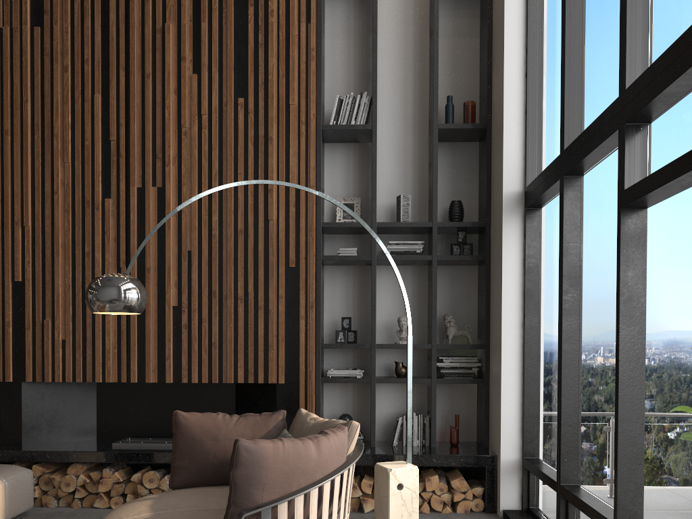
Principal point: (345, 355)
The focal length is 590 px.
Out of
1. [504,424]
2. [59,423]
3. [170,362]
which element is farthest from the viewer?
[59,423]

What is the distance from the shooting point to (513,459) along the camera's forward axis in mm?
4544

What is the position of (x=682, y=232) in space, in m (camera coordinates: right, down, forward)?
(12.03, -4.39, 21.12)

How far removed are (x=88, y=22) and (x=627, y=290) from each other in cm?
468

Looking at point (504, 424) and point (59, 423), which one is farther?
point (59, 423)

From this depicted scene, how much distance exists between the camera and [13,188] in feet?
16.1

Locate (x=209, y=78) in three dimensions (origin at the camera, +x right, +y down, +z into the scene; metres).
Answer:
(-1.12, -2.27, 4.84)

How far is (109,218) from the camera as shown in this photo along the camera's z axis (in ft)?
16.0

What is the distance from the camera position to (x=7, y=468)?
4456 mm

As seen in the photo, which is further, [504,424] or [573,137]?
[504,424]

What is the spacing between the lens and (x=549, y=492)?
4127 mm

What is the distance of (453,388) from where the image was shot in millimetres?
5308

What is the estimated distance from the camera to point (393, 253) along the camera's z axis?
16.5ft

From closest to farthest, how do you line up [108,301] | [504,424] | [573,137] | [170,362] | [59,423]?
1. [108,301]
2. [573,137]
3. [504,424]
4. [170,362]
5. [59,423]

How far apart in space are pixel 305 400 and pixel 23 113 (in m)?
3.31

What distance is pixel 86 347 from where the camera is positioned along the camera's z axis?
4912 mm

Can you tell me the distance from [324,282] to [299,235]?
2.00 feet

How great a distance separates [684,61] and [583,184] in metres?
1.34

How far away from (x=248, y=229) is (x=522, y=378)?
8.18 ft

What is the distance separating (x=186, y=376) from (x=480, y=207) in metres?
2.90

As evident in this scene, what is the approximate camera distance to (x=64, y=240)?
4.90 metres

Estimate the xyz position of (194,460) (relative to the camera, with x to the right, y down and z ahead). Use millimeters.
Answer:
(-961, 666, 3762)
